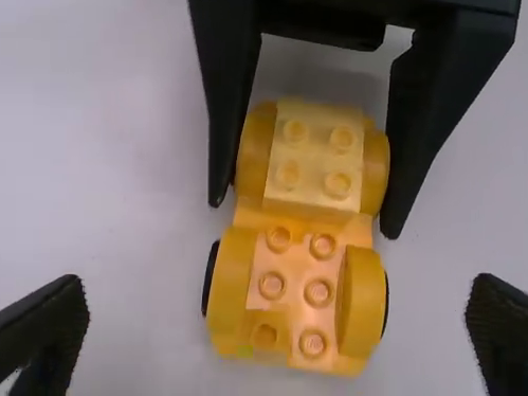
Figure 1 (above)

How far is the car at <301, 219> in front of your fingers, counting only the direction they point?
50 millimetres
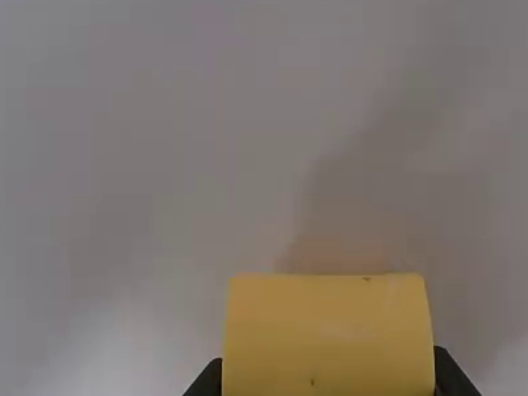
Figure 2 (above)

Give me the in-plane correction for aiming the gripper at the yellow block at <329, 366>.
Right 2 millimetres, up 15 millimetres
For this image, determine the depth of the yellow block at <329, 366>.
78 millimetres
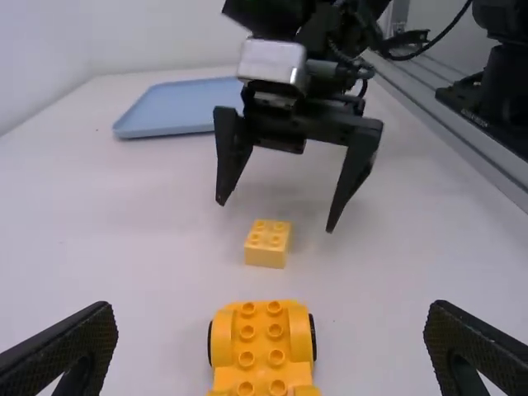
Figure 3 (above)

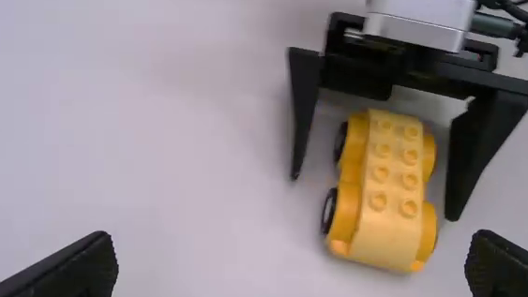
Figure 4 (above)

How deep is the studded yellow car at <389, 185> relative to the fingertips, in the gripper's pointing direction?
91 millimetres
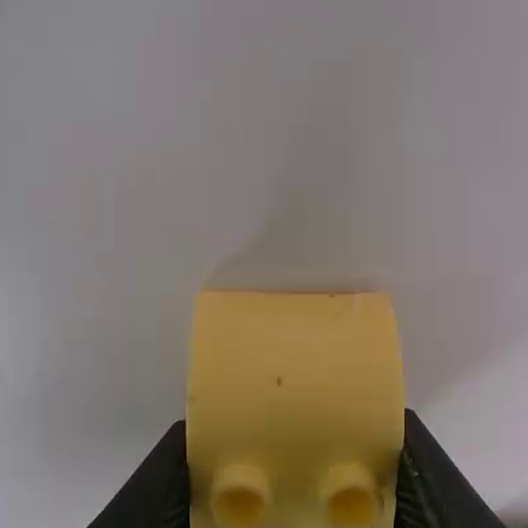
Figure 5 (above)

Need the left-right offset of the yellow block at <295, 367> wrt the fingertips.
Right 2 millimetres
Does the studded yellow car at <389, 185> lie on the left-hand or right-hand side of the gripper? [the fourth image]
Right
